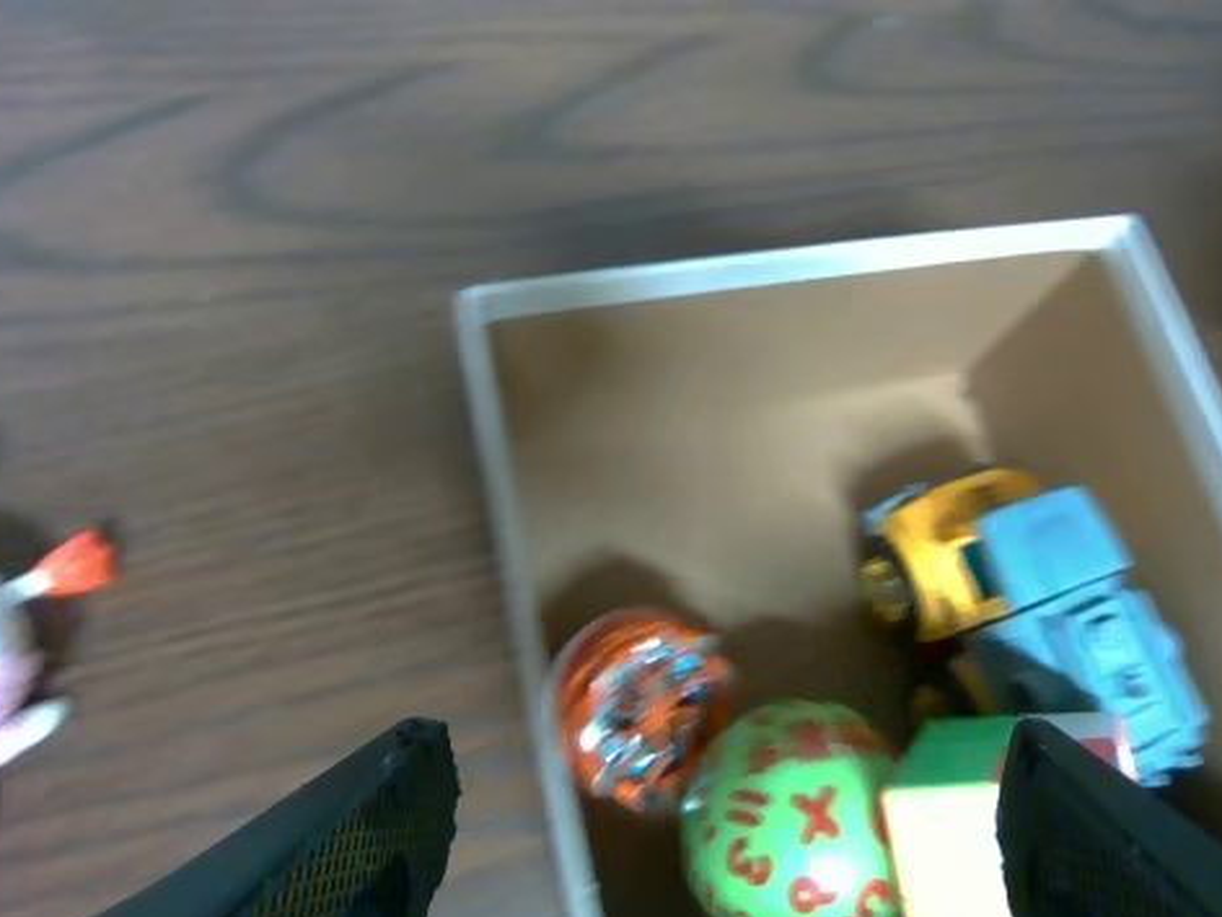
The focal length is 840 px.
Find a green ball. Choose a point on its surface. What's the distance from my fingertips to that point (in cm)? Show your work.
Where the fingertips would meet: pixel (704, 766), depth: about 9.5 cm
Green ball: pixel (785, 830), depth: about 19.2 cm
Ahead = object depth - fingertip depth = 19.2 - 9.5 = 9.7 cm
Right of the fingertips: about 1.8 cm
Down from the fingertips: about 4.9 cm
Distance = sqrt(ahead^2 + right^2 + down^2) = sqrt(9.7^2 + 1.8^2 + 4.9^2) = 11.0 cm
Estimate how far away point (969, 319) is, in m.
0.28
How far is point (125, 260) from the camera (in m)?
0.28
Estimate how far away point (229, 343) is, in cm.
27.9
